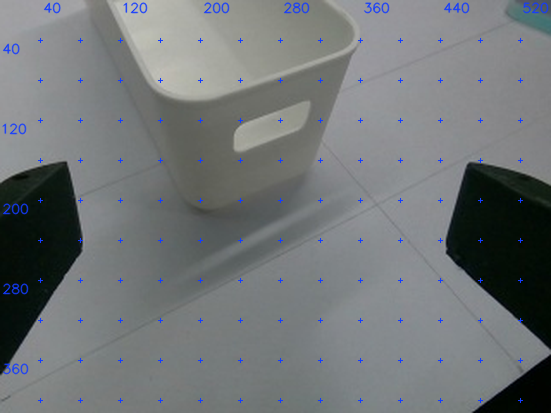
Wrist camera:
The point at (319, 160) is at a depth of 25 centimeters.
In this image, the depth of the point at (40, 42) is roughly 30 centimeters.
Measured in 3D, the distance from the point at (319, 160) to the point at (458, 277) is 11 centimeters.
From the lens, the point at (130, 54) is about 16 centimeters away.
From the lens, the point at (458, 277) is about 21 centimeters away.
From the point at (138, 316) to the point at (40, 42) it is 26 centimeters.
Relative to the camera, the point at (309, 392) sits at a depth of 18 centimeters.
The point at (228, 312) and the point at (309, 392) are 5 centimeters apart.
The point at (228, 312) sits 19 centimeters from the camera.
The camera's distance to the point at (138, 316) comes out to 19 centimeters.
